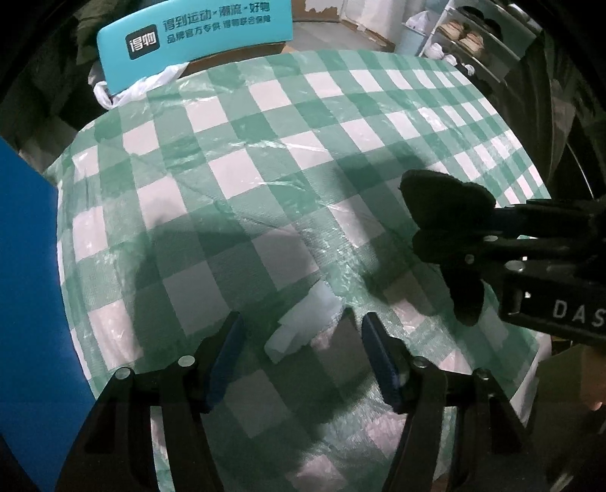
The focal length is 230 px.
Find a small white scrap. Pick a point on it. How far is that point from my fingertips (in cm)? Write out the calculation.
Where the fingertips would meet: pixel (301, 315), depth: about 13.1 cm
Small white scrap: pixel (318, 311), depth: about 12.7 cm
Ahead = object depth - fingertip depth = 12.7 - 13.1 = -0.4 cm
Right of the fingertips: about 1.0 cm
Down from the fingertips: about -0.3 cm
Total distance = sqrt(ahead^2 + right^2 + down^2) = sqrt((-0.4)^2 + 1.0^2 + (-0.3)^2) = 1.1 cm
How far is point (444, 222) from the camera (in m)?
0.10
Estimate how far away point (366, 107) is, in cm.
19.2
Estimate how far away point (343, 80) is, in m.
0.19
